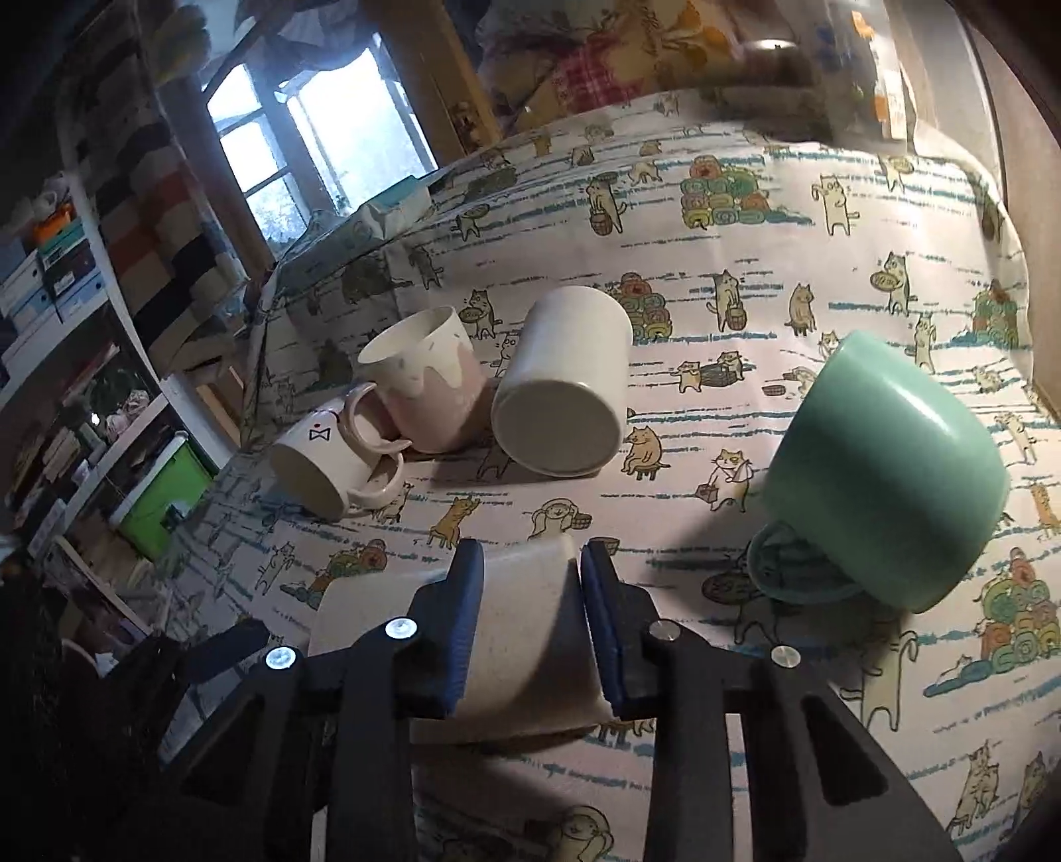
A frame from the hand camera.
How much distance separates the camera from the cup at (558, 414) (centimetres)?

About 21.5 cm.

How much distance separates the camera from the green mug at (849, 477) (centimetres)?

About 10.4 cm.

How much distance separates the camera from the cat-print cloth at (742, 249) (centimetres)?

About 26.8 cm.

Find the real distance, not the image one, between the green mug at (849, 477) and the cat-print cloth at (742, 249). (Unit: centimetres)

Just about 24.6 cm.

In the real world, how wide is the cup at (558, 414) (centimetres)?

6.8 cm or so.

